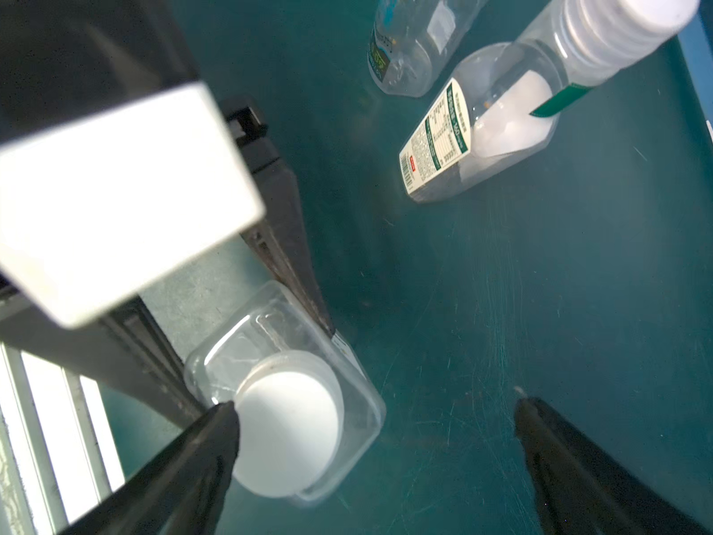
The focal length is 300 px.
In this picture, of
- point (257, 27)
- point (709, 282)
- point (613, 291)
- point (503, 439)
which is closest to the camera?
point (257, 27)

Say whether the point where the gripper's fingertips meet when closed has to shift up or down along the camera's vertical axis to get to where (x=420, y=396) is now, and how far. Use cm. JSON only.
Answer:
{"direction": "down", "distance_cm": 6.8}

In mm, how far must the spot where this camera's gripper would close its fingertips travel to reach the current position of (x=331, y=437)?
17

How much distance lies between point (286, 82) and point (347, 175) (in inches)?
3.82

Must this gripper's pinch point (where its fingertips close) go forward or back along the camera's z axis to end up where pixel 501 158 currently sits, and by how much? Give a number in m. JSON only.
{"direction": "forward", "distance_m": 0.079}

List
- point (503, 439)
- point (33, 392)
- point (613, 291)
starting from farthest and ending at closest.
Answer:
point (613, 291), point (503, 439), point (33, 392)

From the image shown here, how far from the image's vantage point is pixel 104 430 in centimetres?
24.5

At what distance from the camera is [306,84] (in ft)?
0.908

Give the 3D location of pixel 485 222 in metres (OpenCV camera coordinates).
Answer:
(0.137, -0.045, 0.306)

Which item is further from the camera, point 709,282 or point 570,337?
point 709,282

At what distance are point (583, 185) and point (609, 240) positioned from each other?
0.070 m

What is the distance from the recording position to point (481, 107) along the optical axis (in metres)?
0.156

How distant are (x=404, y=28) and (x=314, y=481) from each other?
26.2 centimetres

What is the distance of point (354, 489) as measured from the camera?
0.902ft

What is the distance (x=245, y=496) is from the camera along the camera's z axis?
26.0 cm

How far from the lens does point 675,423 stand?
1.144 ft

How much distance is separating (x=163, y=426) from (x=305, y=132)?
0.257 m

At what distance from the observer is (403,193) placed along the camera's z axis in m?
0.291

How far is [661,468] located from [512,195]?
0.347 meters

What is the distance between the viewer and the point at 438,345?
29.3 centimetres

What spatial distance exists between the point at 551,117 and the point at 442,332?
0.195 metres

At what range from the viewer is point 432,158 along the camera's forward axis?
0.217 m

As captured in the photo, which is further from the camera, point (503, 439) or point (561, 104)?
point (503, 439)

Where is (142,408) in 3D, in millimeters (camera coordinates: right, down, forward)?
(-166, 102, 250)

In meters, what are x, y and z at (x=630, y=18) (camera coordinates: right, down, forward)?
(0.096, -0.080, 0.094)

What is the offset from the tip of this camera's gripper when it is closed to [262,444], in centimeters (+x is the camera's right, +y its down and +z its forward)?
(-3.6, 0.7, 0.2)

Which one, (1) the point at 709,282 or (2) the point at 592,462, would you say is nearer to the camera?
(2) the point at 592,462
